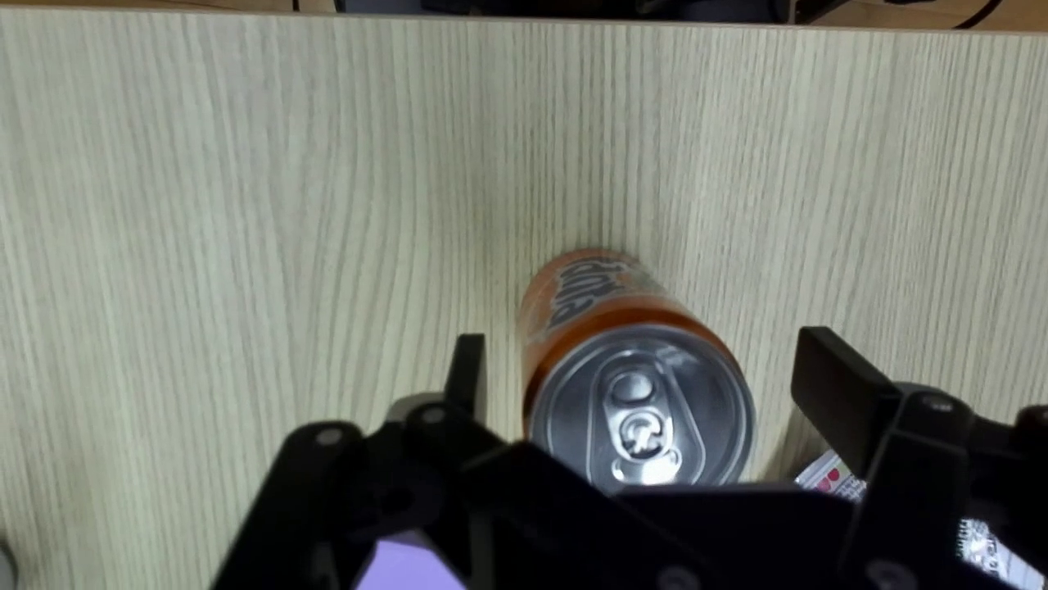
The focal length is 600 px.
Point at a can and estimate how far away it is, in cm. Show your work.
Location: (639, 400)
Edges: (524, 375), (736, 363)
Size in the image = sqrt((736 - 524)^2 + (375 - 363)^2) = 212 px
Physical size: about 4.9 cm
Depth = focal length * physical size / size in the image = 600 * 4.9 / 212 = 13.9 cm
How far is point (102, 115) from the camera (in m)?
0.222
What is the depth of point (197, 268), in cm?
23.6
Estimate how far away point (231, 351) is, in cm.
24.4
